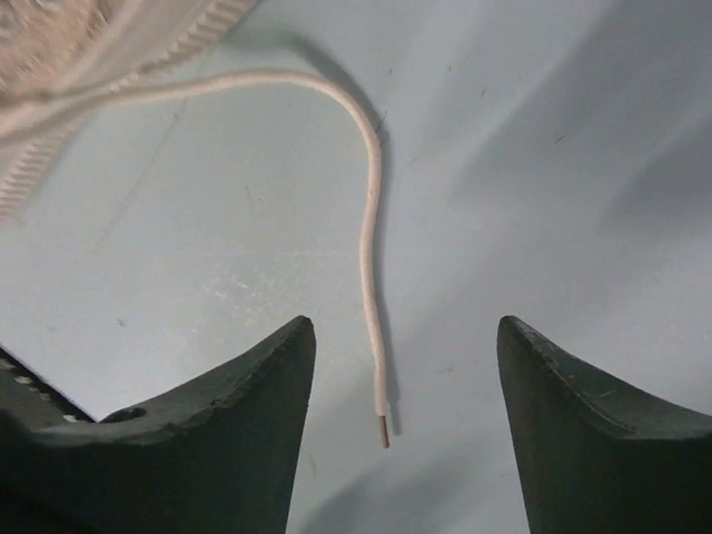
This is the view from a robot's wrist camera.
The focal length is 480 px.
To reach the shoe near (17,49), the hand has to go left.
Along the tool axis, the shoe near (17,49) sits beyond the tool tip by 54 mm.
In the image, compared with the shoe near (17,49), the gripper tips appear lower.
